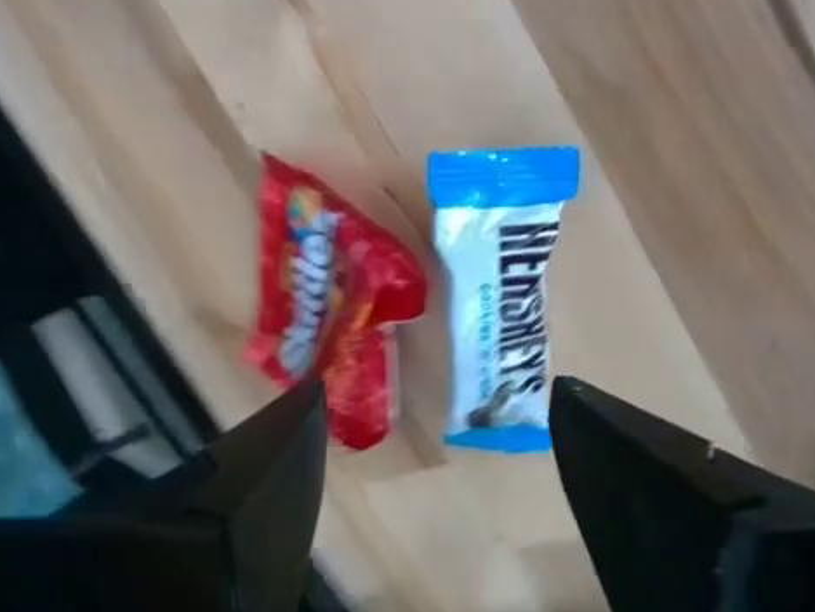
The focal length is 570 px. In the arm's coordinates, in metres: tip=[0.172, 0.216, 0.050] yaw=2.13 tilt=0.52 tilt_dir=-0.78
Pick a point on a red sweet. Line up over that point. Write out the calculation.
Red sweet: at (341, 277)
Where the gripper would land: (507, 323)
Gap right in the image ≈ -0.051 m
Gap up in the image ≈ -0.001 m
Image right, in the arm's axes = (cos(yaw), sin(yaw)) = (cos(2.13), sin(2.13)) = (-0.531, 0.848)
Image up, in the arm's axes = (-sin(yaw), cos(yaw)) = (-0.848, -0.531)
Move = gap right * image right + gap up * image up = -0.051 * (-0.531, 0.848) + (-0.001) * (-0.848, -0.531) = (0.028, -0.043) m
New position = tip + move = (0.172, 0.216) + (0.028, -0.043) = (0.200, 0.173) m
Distance to move = sqrt(0.028^2 + (-0.043)^2) = 0.051 m
Lined up to begin with (within 0.02 m)? 0.051 >= 0.02, so no
